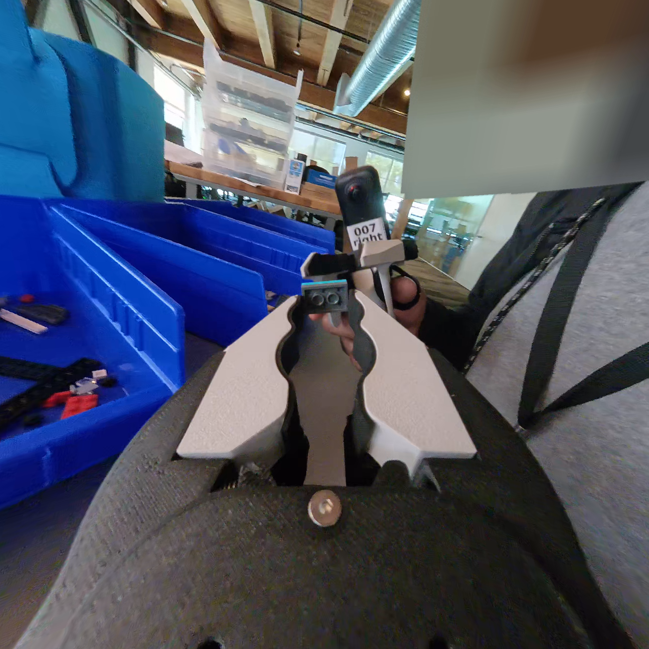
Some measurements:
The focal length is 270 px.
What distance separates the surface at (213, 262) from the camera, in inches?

It's about 10.3 inches away.

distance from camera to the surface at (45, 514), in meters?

It's about 0.144 meters away.

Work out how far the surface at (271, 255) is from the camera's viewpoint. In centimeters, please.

It's about 45.7 centimeters away.

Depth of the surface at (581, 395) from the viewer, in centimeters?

17.6 centimeters, roughly.

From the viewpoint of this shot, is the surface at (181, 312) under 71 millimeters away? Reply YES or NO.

NO

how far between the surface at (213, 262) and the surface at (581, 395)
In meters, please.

Somewhere around 0.305 meters.

